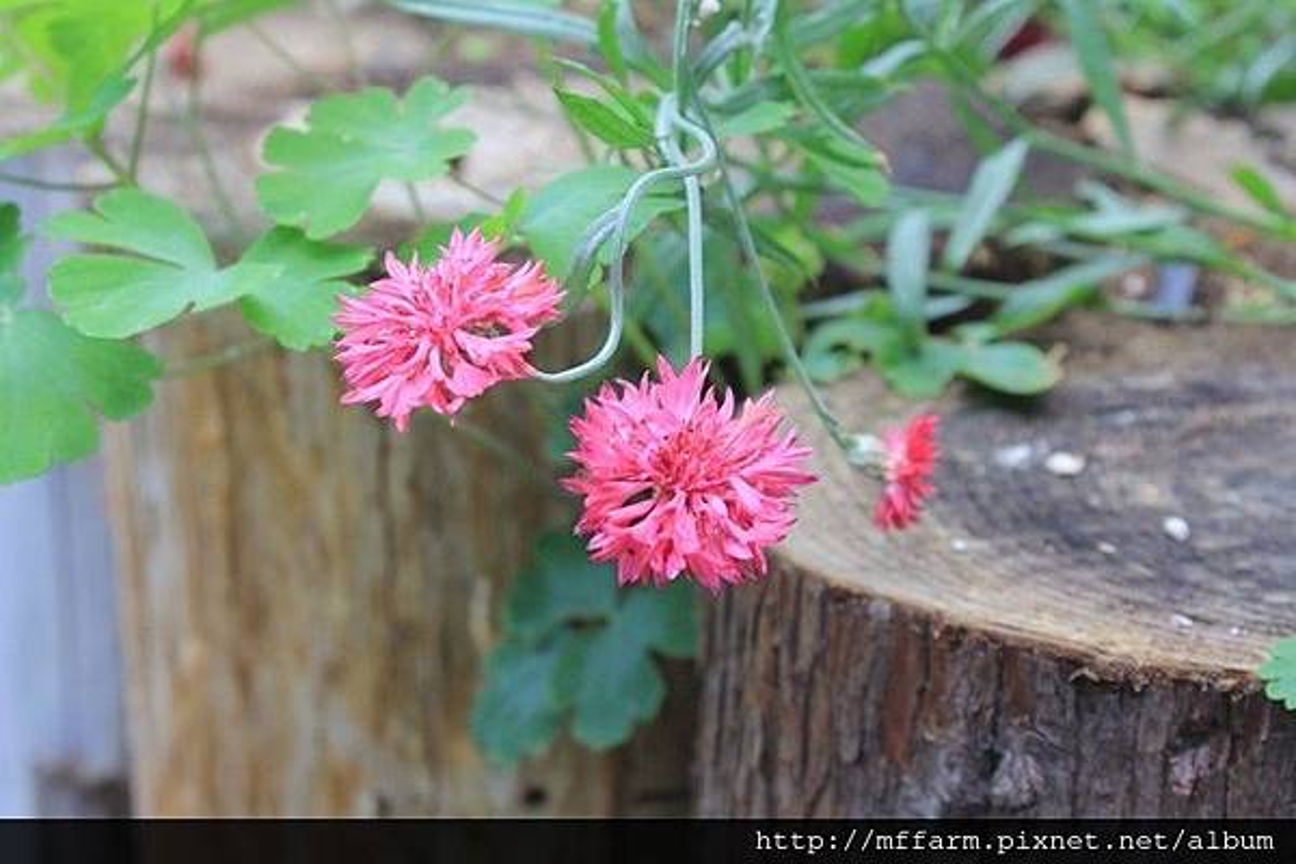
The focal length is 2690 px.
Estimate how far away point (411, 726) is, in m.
0.78
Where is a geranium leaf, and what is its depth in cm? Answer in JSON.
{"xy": [145, 266], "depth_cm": 52.6}
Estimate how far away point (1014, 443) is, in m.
0.62
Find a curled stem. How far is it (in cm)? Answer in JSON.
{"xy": [623, 234], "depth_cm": 45.2}
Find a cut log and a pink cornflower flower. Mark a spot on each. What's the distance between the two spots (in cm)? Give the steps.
Cut log: at (333, 603), depth ≈ 76.5 cm
Pink cornflower flower: at (683, 478), depth ≈ 44.1 cm
Gap across the image ≈ 10.4 cm
Depth gap = 76.5 − 44.1 = 32.4 cm
Total distance = √(gap across the image² + depth gap²) = √(10.4² + 32.4²) = 34.0 cm
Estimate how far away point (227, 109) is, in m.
0.83
